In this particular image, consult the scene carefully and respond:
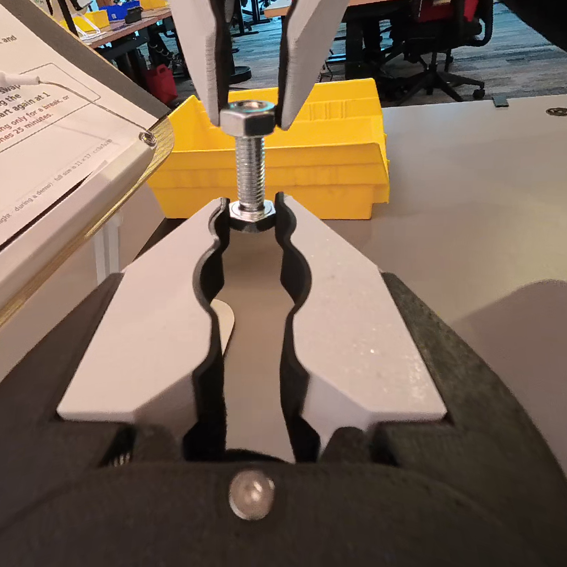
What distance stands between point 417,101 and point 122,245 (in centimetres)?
259.2

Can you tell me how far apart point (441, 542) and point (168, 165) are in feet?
1.398

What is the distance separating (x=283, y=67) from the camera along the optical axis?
0.331ft

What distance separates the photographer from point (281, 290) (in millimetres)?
367

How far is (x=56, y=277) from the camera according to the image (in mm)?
416

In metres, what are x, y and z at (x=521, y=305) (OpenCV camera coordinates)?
(0.194, 0.014, 0.329)

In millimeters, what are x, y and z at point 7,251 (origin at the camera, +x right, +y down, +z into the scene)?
(-116, -14, 144)

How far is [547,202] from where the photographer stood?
0.423 metres

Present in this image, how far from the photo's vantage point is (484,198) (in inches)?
17.27

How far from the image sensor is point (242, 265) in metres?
0.399

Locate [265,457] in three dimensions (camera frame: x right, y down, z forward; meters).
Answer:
(-0.015, 0.111, 0.261)

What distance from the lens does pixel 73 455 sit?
5.8cm

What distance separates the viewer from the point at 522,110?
60.2cm

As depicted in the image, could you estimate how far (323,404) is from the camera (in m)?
0.072
